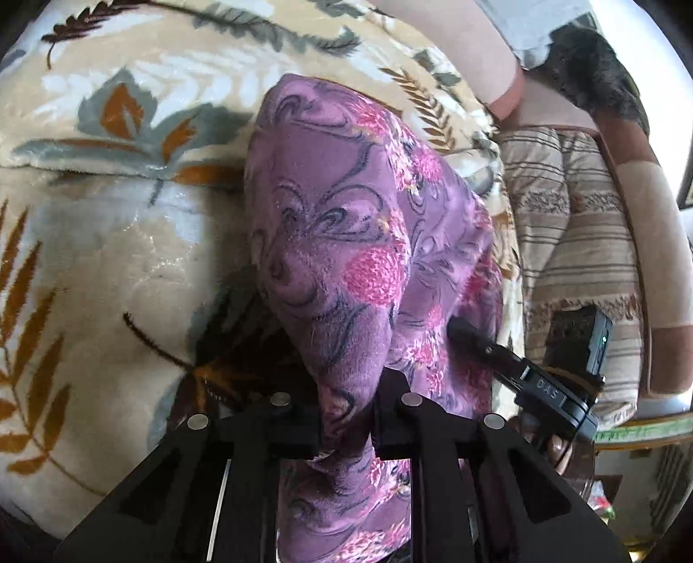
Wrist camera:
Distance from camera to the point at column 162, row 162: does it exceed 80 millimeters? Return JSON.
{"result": true}

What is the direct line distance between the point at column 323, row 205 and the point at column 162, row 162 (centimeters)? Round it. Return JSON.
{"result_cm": 10}

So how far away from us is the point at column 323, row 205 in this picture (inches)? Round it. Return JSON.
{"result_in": 4}

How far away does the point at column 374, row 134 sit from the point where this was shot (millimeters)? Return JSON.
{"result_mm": 102}

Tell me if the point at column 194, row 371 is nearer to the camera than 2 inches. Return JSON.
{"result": false}

